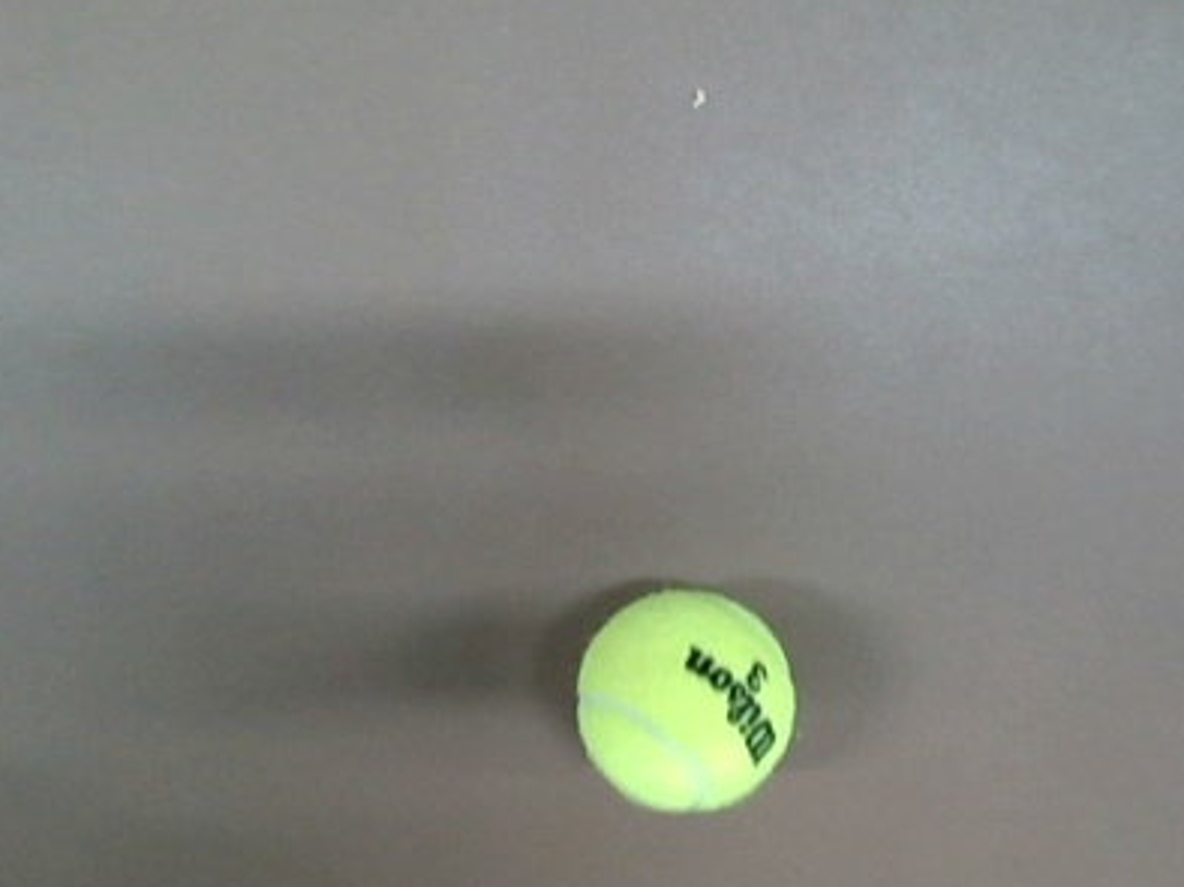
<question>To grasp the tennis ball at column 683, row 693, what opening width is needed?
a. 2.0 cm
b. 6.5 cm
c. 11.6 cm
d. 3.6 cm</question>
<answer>b. 6.5 cm</answer>
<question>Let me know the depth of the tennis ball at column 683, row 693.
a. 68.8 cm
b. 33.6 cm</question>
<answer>b. 33.6 cm</answer>
